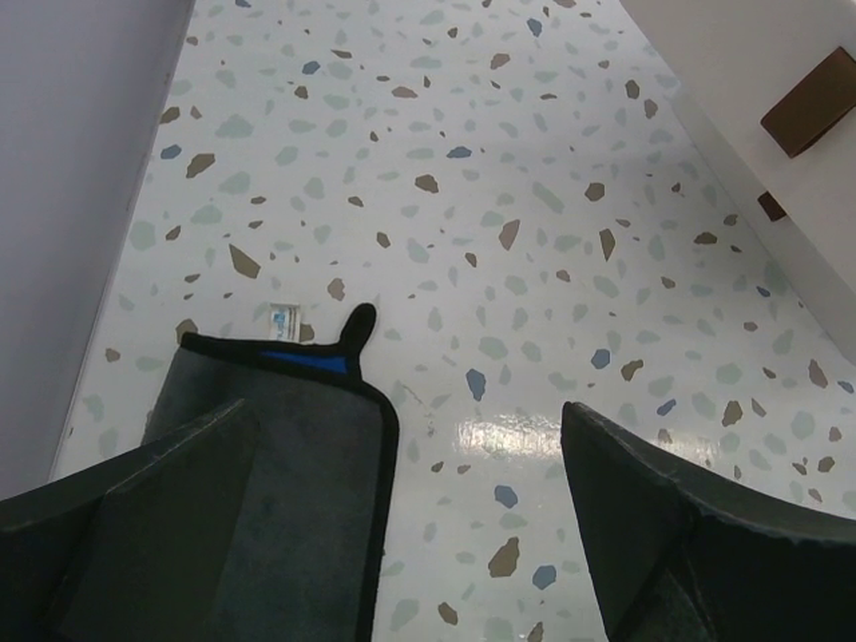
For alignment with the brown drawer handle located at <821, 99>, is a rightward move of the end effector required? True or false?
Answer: True
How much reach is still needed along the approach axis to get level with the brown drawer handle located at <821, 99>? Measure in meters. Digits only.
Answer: 0.109
